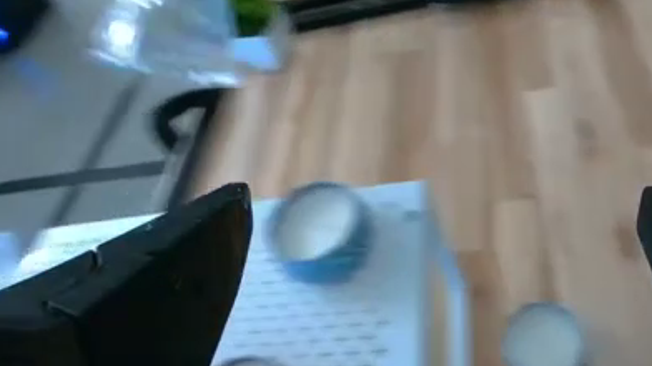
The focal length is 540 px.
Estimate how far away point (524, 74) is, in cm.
63.4
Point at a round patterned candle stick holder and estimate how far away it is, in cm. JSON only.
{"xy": [321, 223], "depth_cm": 32.1}
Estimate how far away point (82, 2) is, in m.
3.335
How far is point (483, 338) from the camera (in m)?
0.436
